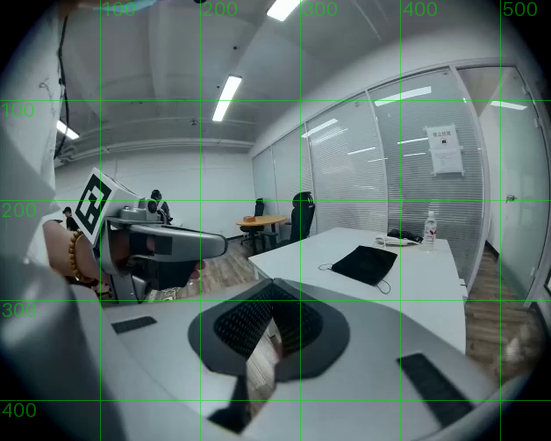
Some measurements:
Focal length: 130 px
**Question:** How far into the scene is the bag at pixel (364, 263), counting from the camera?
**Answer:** The z-distance from the camera to the bag at pixel (364, 263) is 56 centimetres.

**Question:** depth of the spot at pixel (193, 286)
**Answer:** In this image, the depth of the spot at pixel (193, 286) is roughly 159 centimetres.

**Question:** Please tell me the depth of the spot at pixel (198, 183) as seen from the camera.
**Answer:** The camera sees the spot at pixel (198, 183) at a depth of 311 centimetres.

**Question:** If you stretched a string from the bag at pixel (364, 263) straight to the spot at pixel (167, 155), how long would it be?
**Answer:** The segment joining the bag at pixel (364, 263) and the spot at pixel (167, 155) has a length of 426 centimetres.

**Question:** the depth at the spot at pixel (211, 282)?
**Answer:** The depth of the spot at pixel (211, 282) is 173 centimetres.

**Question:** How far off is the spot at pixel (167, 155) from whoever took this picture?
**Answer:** The camera's distance to the spot at pixel (167, 155) comes out to 261 centimetres.

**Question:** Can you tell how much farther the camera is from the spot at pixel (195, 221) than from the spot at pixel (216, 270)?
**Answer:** The depth gap between the spot at pixel (216, 270) and the farther spot at pixel (195, 221) is 100 centimetres.

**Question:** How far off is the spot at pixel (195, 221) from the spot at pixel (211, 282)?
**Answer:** The distance separating the spot at pixel (211, 282) and the spot at pixel (195, 221) is roughly 199 centimetres.

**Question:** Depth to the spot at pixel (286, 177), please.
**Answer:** From where the picture was taken, the spot at pixel (286, 177) is about 263 centimetres away.

